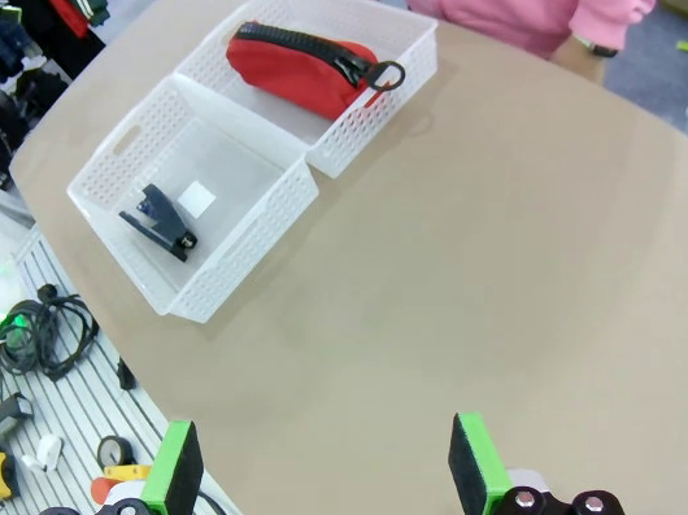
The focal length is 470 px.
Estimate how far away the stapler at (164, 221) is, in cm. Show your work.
Actual size ~ 4.5 cm
Opposite edges: (150, 239), (174, 210)
Size in pixels = sqrt((174 - 150)**2 + (239 - 210)**2) = 38 px
Distance = focal length * actual size / size in pixels = 470 * 4.5 / 38 = 55.7 cm
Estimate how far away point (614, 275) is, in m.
0.37
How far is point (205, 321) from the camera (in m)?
0.50
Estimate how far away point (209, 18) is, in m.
0.73
